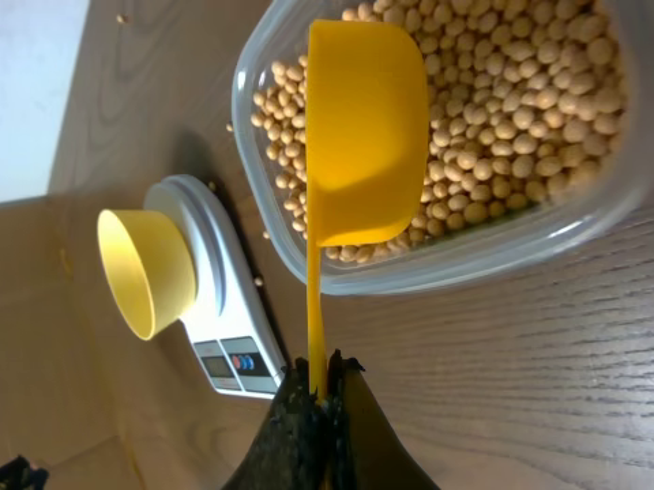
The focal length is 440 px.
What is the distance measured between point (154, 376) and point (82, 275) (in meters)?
0.38

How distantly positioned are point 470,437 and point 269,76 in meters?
0.22

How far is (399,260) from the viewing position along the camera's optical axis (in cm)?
16.3

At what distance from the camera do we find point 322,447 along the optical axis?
0.07 metres

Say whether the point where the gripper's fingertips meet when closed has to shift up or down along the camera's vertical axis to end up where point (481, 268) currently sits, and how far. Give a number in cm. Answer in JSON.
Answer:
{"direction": "up", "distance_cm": 2.7}

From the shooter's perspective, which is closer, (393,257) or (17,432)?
(393,257)

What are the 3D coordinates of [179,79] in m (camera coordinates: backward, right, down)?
(-0.390, -0.133, -0.149)

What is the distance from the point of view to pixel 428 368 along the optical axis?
258mm

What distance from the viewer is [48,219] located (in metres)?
1.04

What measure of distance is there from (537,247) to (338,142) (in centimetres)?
6.2

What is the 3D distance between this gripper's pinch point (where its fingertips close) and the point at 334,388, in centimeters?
1.7

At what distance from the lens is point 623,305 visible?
6.86 inches

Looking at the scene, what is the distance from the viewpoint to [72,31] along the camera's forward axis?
1.805 feet

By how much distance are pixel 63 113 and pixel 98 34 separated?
0.28m

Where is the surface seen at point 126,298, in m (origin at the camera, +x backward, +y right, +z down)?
(-0.423, -0.196, 0.053)

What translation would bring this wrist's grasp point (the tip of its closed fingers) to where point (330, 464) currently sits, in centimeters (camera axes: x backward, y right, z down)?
(3.0, 0.5, -0.2)

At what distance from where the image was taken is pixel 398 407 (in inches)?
11.28

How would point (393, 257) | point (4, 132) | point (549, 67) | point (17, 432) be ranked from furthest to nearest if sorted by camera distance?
point (17, 432), point (4, 132), point (393, 257), point (549, 67)

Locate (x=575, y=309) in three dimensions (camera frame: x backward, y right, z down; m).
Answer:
(-0.188, 0.104, 0.027)

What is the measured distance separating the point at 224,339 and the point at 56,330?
812 millimetres

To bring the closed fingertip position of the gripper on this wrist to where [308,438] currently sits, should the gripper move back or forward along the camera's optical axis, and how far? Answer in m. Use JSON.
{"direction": "back", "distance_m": 0.030}

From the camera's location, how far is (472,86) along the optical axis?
0.519 ft

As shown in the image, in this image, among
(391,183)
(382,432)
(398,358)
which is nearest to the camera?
(382,432)

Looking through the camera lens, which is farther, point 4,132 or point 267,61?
point 4,132

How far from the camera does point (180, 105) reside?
400 millimetres

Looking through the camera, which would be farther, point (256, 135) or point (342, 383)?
point (256, 135)

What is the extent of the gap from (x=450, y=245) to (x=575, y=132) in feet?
0.16
